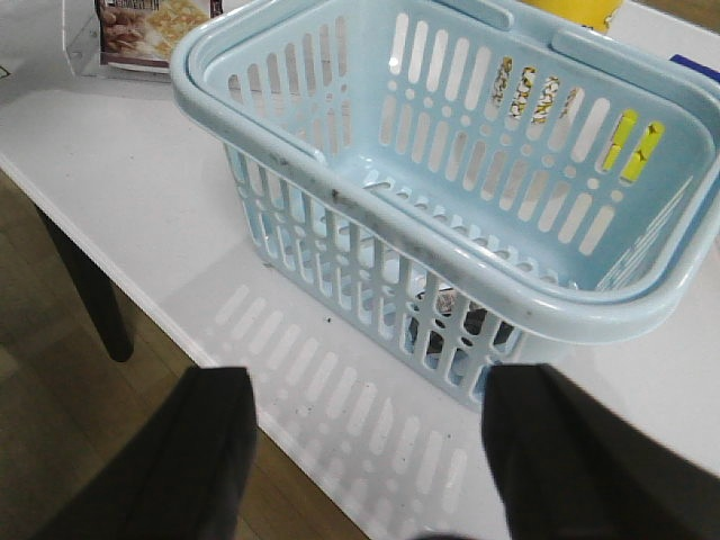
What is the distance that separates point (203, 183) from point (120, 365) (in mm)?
892

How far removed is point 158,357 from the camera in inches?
50.54

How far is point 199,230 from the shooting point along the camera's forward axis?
49.6cm

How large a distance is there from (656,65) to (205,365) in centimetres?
36.9

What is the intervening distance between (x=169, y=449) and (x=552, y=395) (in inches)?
2.56

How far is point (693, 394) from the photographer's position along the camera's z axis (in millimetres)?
418

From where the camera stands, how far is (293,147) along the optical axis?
0.290 meters

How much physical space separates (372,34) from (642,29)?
0.492 meters

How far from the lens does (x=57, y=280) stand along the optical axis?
4.620ft

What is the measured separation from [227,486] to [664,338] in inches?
17.67

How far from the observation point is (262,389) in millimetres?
404

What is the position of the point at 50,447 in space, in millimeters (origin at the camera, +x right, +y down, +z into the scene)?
(-631, 392, 1152)

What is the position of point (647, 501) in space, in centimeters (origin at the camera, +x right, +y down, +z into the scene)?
(3.6, 3.0, 6.9)

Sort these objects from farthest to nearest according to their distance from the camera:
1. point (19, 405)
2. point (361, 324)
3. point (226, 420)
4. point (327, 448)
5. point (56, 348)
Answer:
point (56, 348) > point (19, 405) > point (361, 324) > point (327, 448) > point (226, 420)

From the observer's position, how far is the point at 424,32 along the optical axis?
45.6 cm

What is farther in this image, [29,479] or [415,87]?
[29,479]

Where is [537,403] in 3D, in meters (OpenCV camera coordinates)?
(0.032, 0.026, 0.097)

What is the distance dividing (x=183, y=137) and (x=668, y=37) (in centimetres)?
64.1

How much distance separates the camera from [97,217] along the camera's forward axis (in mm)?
501

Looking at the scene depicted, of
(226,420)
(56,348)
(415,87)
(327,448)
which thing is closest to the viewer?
(226,420)

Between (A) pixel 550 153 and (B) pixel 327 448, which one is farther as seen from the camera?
(A) pixel 550 153

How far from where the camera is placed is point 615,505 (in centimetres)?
7.5

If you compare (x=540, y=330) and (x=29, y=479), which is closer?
(x=540, y=330)
